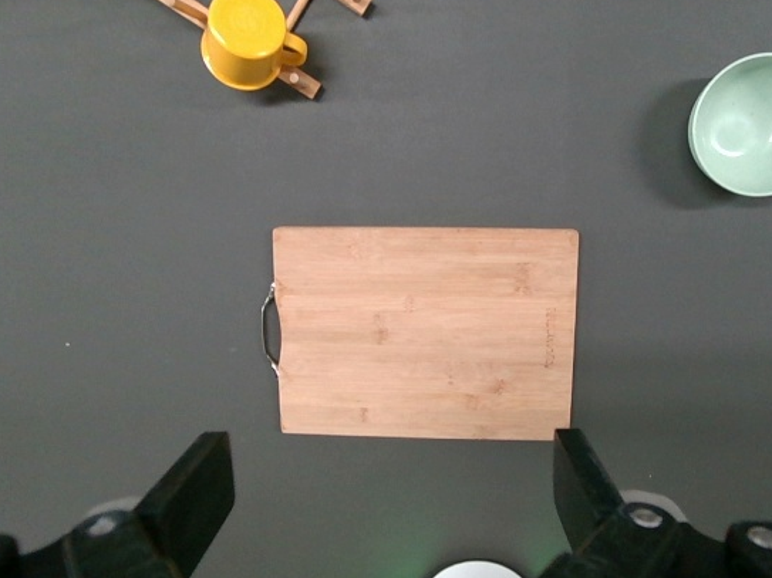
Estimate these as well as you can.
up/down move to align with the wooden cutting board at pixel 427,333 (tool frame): down 2.4 in
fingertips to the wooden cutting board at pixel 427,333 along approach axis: 17.5 in
